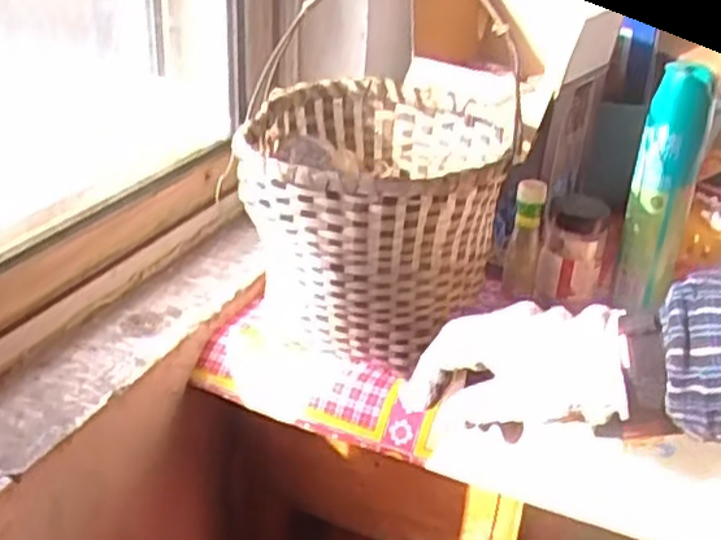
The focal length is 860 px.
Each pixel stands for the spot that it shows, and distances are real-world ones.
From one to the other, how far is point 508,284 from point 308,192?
30.9 cm

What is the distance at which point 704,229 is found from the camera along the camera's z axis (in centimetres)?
100.8

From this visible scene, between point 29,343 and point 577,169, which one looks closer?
point 29,343

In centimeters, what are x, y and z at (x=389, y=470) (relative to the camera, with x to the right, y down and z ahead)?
(2.9, 20.0, 86.0)

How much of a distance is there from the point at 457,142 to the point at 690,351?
17.94 inches

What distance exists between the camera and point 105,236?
85.1cm

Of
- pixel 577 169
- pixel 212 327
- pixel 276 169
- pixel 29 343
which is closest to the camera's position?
pixel 276 169

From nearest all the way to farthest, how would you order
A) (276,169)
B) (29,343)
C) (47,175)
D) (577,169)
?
(276,169) < (29,343) < (577,169) < (47,175)

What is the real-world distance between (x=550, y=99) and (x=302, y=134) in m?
0.253

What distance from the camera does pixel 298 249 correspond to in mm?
750

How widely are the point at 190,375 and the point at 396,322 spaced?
0.218 m

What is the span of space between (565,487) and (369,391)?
20.1 cm

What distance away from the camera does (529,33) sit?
102.7cm

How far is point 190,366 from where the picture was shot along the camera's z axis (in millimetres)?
845

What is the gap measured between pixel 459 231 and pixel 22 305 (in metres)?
0.388

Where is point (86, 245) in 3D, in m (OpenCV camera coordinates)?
(-0.257, -0.023, 0.828)

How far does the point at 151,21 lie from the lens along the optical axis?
0.937 meters

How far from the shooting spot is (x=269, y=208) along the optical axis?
0.730 meters

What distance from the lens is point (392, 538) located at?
95.7 centimetres

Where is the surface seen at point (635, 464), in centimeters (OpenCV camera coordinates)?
(23.1, 16.3, 71.4)

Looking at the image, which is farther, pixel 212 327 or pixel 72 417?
pixel 212 327

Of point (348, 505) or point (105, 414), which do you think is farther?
point (348, 505)

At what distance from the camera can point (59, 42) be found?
90.4 centimetres
